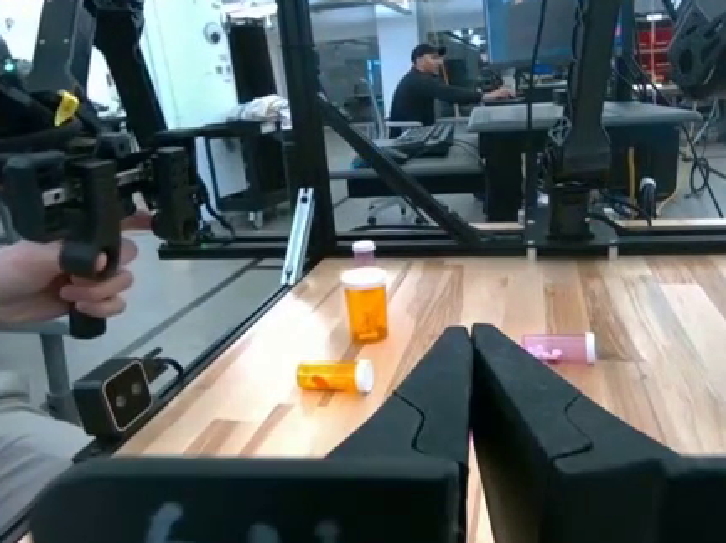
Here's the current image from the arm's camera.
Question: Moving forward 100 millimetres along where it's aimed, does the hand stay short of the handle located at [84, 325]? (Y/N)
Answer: Y

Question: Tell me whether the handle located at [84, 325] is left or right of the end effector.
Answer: left

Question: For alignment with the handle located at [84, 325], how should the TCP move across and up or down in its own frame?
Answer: 250 millimetres to the left and 127 millimetres down

